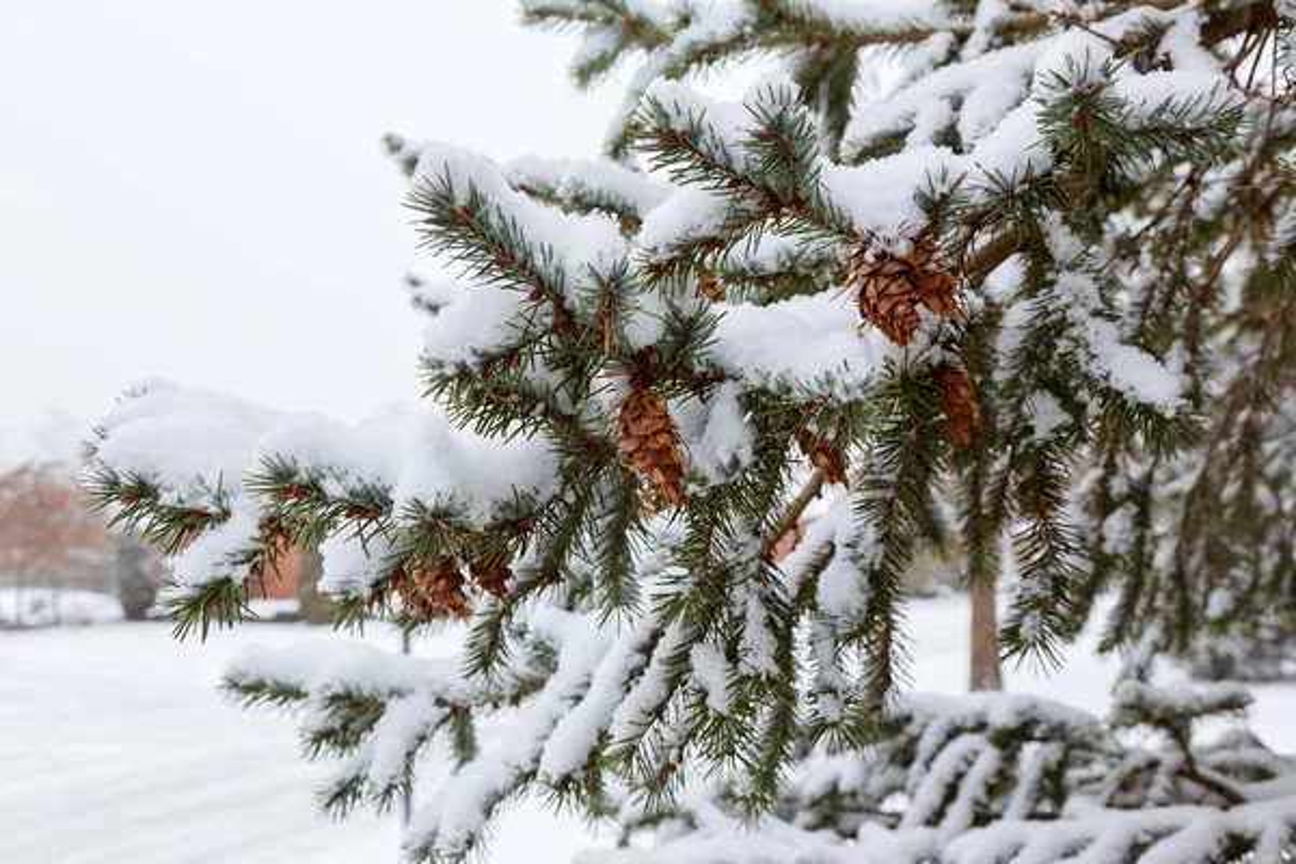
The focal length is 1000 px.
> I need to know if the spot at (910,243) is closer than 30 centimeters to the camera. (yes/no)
no
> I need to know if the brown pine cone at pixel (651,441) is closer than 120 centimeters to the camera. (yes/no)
yes
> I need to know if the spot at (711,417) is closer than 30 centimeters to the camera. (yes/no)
no
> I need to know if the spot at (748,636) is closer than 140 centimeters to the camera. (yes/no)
yes
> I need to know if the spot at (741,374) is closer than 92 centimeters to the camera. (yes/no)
yes
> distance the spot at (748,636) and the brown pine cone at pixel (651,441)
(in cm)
~22.3 centimeters
